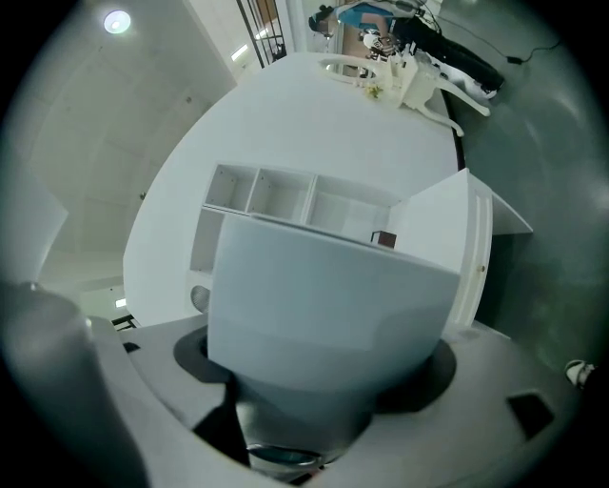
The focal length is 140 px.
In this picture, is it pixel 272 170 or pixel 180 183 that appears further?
pixel 180 183

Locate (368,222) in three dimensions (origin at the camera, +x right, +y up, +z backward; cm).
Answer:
(40.7, 10.4, -89.9)

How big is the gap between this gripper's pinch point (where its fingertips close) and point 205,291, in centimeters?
89.1

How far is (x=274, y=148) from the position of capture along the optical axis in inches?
36.65

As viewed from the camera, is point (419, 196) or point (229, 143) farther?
point (229, 143)

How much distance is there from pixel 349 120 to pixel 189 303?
163.5cm

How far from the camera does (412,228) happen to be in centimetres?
58.8

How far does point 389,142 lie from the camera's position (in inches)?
30.95

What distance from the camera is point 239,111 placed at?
39.52 inches

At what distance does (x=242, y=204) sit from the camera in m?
0.986

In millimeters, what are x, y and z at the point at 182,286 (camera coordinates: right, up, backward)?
(-1125, -434, -1020)

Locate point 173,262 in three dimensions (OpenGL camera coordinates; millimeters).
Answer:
(-1231, -224, -1036)

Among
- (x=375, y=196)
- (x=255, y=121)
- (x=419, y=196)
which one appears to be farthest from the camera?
(x=255, y=121)

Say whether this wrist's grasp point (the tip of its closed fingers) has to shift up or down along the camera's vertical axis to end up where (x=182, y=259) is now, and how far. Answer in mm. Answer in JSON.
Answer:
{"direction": "down", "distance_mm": 135}

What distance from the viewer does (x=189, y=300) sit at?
725 millimetres

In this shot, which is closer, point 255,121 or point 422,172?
point 422,172

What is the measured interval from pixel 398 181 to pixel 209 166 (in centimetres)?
142.7

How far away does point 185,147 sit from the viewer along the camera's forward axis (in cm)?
109.7

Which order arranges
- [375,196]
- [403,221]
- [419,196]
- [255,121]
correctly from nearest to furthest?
1. [419,196]
2. [403,221]
3. [375,196]
4. [255,121]

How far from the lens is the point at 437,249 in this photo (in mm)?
409

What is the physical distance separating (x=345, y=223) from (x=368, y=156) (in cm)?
46.7

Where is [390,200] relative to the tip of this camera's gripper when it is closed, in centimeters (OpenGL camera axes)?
(49.3, 27.2, -64.5)

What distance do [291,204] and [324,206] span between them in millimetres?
223

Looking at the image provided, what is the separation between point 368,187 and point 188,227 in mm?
1381

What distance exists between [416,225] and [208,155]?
1.594 m

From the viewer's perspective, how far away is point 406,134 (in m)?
0.767

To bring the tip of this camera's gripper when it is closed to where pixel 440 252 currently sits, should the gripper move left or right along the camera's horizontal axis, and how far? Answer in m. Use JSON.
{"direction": "right", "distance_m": 0.469}
